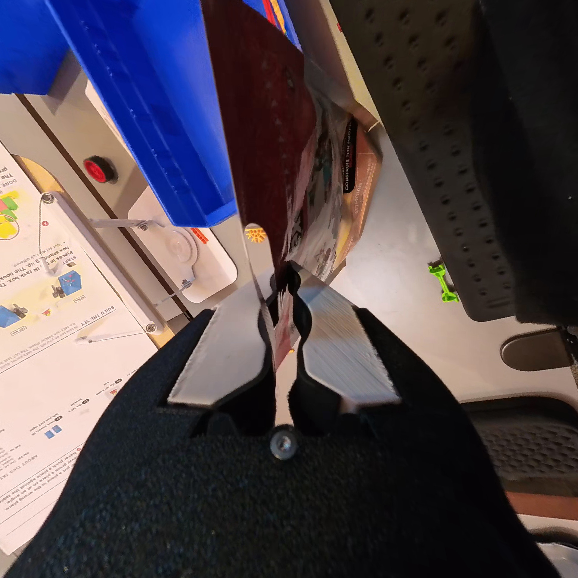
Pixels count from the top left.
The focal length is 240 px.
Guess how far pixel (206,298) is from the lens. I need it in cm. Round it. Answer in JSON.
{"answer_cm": 52}
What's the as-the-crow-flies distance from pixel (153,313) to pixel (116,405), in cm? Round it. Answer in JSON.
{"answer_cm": 31}
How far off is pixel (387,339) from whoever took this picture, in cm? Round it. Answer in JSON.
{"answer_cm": 8}
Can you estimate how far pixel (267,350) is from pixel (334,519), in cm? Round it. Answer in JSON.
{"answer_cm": 4}
